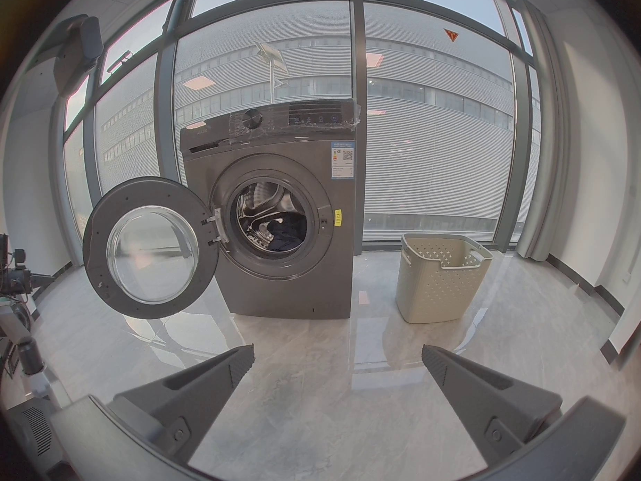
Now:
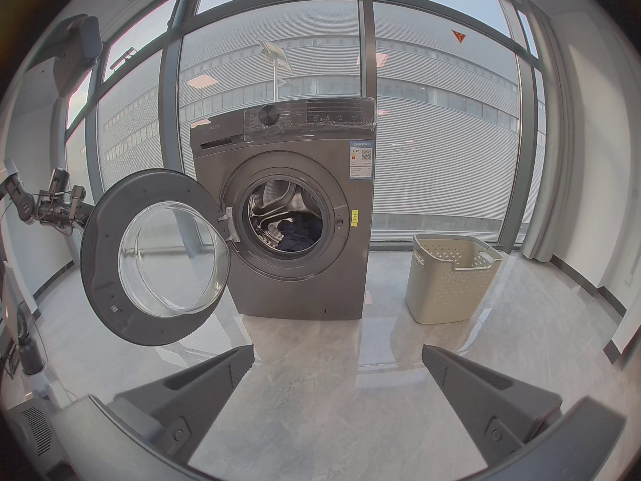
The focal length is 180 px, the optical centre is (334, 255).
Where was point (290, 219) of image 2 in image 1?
[280, 220]
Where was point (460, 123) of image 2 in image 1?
[452, 122]
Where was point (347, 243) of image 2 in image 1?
[332, 243]
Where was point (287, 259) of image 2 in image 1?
[275, 258]
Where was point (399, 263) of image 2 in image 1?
[391, 262]
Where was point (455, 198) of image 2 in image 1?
[448, 197]
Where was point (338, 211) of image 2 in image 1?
[322, 211]
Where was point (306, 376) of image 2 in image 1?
[293, 374]
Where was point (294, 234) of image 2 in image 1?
[283, 234]
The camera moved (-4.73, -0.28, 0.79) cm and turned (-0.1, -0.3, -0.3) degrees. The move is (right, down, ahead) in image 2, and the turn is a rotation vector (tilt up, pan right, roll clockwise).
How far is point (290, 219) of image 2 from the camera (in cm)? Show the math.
Same point in image 1: (280, 220)
Lens distortion: small
Without the rotation = (280, 220) rotated by (0.1, 0.3, 0.3) degrees = (281, 219)
Parallax in x = 281 − 290 = -9 px, too small to triangulate
Depth ≈ 81.2 cm
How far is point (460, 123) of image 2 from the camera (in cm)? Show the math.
Same point in image 1: (452, 122)
Lens distortion: too large to triangulate
Depth ≈ 95.6 cm
